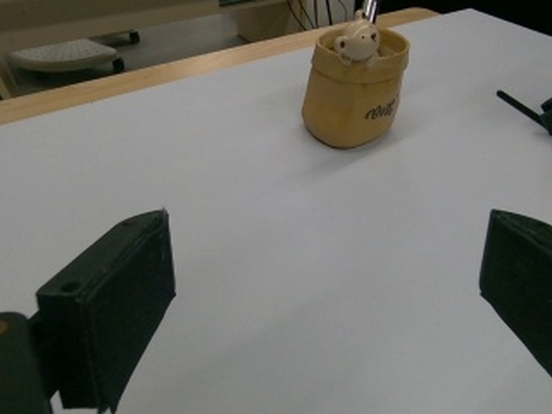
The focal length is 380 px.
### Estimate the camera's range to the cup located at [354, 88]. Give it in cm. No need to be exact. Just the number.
28

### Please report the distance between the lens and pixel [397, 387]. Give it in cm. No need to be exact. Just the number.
18

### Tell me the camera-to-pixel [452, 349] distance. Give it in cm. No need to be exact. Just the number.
19

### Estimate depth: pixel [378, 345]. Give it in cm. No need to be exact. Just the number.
20

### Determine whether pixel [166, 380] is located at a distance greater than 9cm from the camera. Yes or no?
Yes.

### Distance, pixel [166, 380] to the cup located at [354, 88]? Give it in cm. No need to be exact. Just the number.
23

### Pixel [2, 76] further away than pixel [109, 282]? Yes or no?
Yes.

